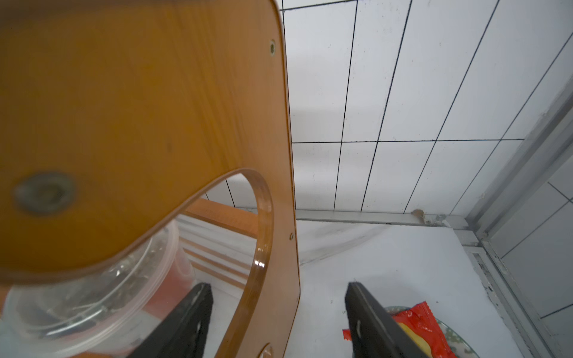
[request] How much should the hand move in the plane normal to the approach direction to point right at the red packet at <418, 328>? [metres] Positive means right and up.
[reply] [0.135, -0.121]
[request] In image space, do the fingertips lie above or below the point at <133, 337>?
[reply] Above.
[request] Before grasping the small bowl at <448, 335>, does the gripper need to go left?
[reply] No.
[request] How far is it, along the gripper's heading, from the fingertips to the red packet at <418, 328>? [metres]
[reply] 0.053
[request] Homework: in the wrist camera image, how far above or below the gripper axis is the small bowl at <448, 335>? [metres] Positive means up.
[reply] -0.125
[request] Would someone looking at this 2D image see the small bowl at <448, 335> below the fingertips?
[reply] Yes.
